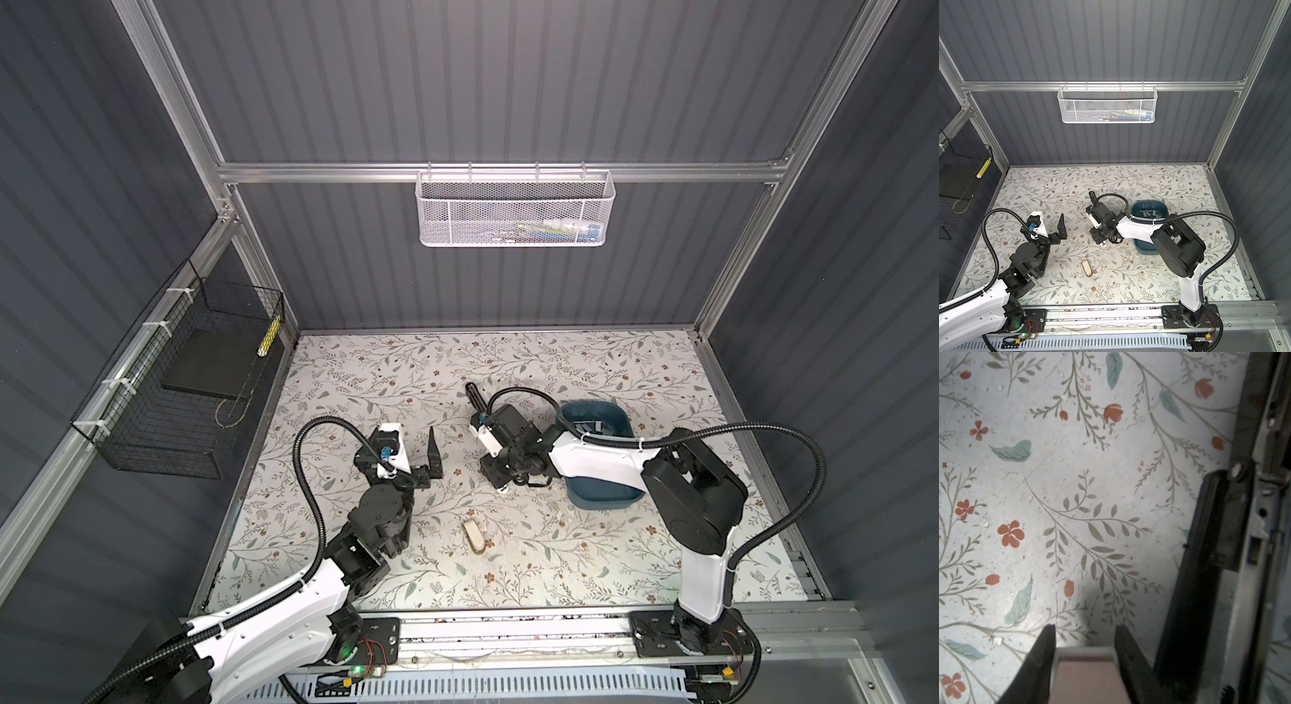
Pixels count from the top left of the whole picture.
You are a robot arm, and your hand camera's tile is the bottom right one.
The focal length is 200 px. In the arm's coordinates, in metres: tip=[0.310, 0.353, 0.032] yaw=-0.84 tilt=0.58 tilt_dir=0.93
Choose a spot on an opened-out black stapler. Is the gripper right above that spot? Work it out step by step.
Opened-out black stapler: pixel (1253, 540)
Where the gripper would land: (1088, 619)
Gap right in the picture ≈ 0.072 m
Gap up in the picture ≈ 0.041 m
Picture right, in the arm's axes = (cos(yaw), sin(yaw)) = (cos(-0.84), sin(-0.84)) = (0.667, -0.745)
Picture up, in the arm's axes = (-sin(yaw), cos(yaw)) = (0.745, 0.667)
Move = gap right · picture right + gap up · picture up = 0.072 · (0.667, -0.745) + 0.041 · (0.745, 0.667) = (0.079, -0.026) m
Target = tip + move = (0.310, 0.353) + (0.079, -0.026) = (0.389, 0.327) m
Length of the move = √(0.079² + (-0.026)²) = 0.083 m
Lined up (within 0.02 m)? 0.083 ≥ 0.02, so no
